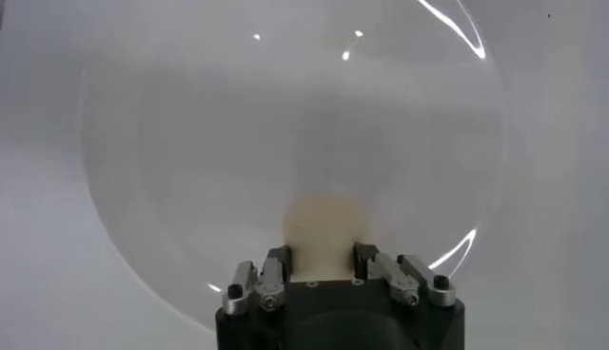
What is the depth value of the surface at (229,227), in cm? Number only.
23.7
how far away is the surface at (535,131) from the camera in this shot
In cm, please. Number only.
28.3
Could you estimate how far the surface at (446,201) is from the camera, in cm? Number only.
26.2
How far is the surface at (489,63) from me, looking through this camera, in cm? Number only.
26.0
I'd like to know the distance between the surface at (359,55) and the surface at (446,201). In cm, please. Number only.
14.0
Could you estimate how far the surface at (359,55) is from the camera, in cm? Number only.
25.0
